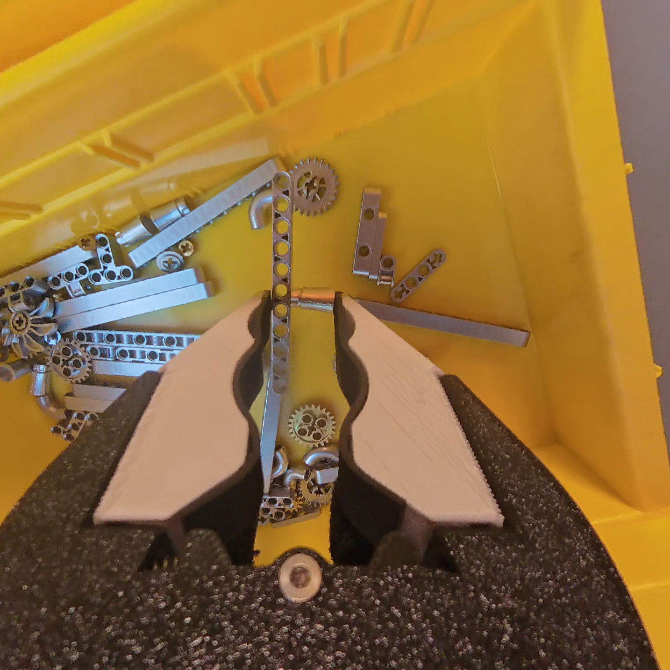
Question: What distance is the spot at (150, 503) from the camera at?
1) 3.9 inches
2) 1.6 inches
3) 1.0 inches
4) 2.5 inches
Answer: 4) 2.5 inches

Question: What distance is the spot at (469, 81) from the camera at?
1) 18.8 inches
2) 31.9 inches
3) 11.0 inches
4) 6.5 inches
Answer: 4) 6.5 inches

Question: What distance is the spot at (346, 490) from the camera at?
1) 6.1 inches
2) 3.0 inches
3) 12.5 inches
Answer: 2) 3.0 inches

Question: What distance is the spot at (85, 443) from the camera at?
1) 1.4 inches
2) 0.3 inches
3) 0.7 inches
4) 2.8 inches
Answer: 4) 2.8 inches

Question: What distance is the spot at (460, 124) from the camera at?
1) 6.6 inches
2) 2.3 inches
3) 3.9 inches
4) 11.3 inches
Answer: 1) 6.6 inches

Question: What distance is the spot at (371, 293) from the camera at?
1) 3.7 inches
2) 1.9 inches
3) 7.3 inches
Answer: 3) 7.3 inches

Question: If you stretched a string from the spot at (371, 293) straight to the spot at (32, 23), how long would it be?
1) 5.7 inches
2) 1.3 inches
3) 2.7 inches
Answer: 1) 5.7 inches

